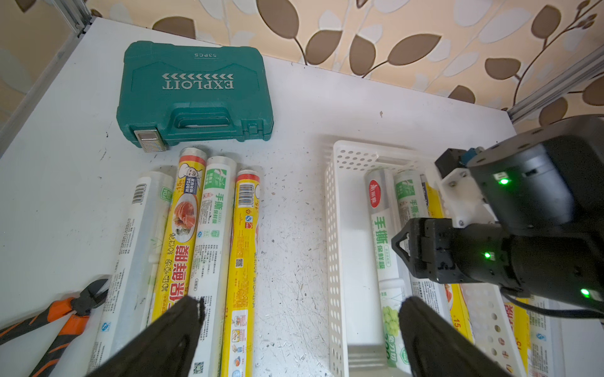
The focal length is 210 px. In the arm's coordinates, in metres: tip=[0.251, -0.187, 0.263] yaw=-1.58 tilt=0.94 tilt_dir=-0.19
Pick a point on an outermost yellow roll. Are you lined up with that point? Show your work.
Outermost yellow roll: pixel (241, 244)
Going straight down, the gripper lands at: (260, 298)
Gap right in the image ≈ -0.036 m
Gap up in the image ≈ 0.068 m
Image right, in the arm's axes = (cos(yaw), sin(yaw)) = (cos(-1.58), sin(-1.58)) = (-0.009, -1.000)
Image up, in the arm's axes = (-sin(yaw), cos(yaw)) = (1.000, -0.009)
Move = gap right × image right + gap up × image up = -0.036 × (-0.009, -1.000) + 0.068 × (1.000, -0.009) = (0.068, 0.035) m
Goal = tip + move = (0.251, -0.187) + (0.068, 0.035) = (0.319, -0.152) m
Length of the move = √(0.068² + 0.035²) = 0.076 m
Lined up (within 0.02 m)? 0.076 ≥ 0.02, so no
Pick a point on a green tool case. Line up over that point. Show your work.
Green tool case: pixel (195, 88)
Going straight down, the gripper lands at: (260, 298)
Gap right in the image ≈ -0.142 m
Gap up in the image ≈ 0.314 m
Image right, in the arm's axes = (cos(yaw), sin(yaw)) = (cos(-1.58), sin(-1.58)) = (-0.009, -1.000)
Image up, in the arm's axes = (-sin(yaw), cos(yaw)) = (1.000, -0.009)
Move = gap right × image right + gap up × image up = -0.142 × (-0.009, -1.000) + 0.314 × (1.000, -0.009) = (0.315, 0.139) m
Goal = tip + move = (0.251, -0.187) + (0.315, 0.139) = (0.566, -0.048) m
Length of the move = √(0.315² + 0.139²) = 0.344 m
Lined up already (within 0.02 m)? 0.344 ≥ 0.02, so no
